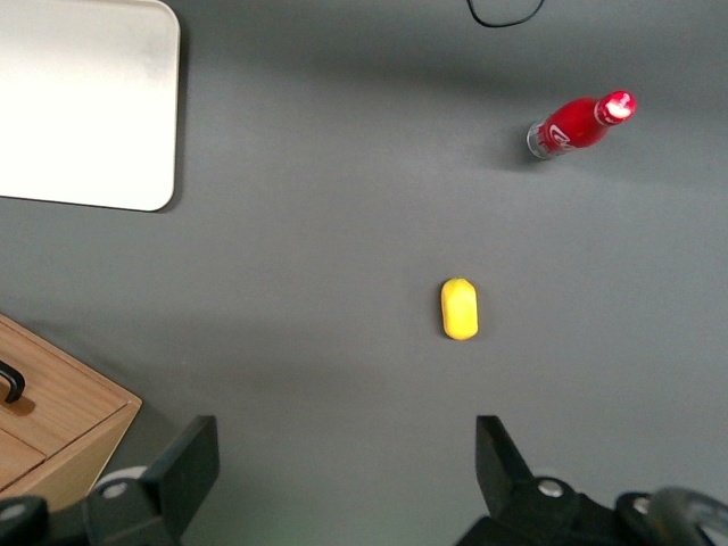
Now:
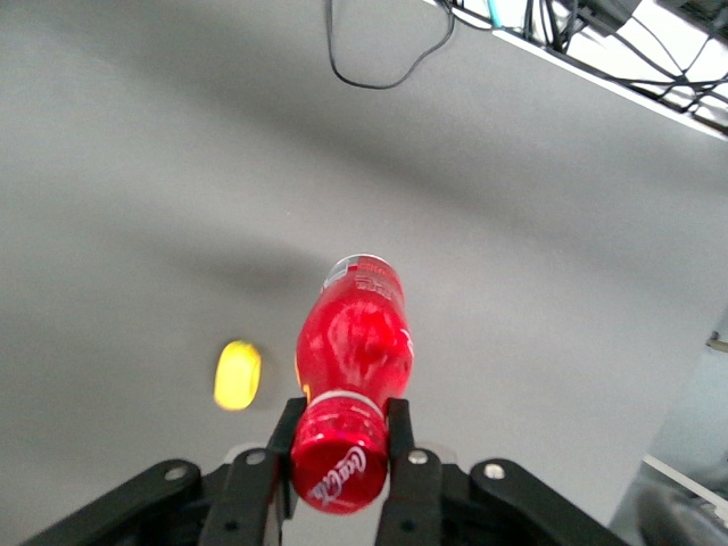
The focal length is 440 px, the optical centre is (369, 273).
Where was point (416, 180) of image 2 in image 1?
[571, 93]
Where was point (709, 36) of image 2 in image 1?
out of view
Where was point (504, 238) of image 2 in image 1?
[664, 121]
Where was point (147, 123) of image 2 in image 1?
[329, 114]
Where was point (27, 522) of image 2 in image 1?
[305, 487]
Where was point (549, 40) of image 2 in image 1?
out of view
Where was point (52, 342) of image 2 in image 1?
[291, 325]
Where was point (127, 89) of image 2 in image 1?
[307, 90]
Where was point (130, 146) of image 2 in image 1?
[319, 137]
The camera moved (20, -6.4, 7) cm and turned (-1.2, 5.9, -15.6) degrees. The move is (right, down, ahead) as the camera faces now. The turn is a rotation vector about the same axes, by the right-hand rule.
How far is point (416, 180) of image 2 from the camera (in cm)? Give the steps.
In image 1: (571, 93)
Lens distortion: small
Without the rotation = (571, 93) rotated by (1.2, -5.9, 15.6) degrees = (560, 144)
Disparity in x = 560 - 416 = 144 px
Pixels from centre = 560 - 369 = 191 px
Depth = (focal length * move right - pixels from centre * move ahead) / disparity = (440 * 20 - 191 * 7) / 144 = (8800 - 1337) / 144 = 7463 / 144 = 51.8 cm
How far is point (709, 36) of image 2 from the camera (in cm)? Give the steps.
In image 1: out of view, so can't triangulate
Depth by eye ≈ 49.2 cm
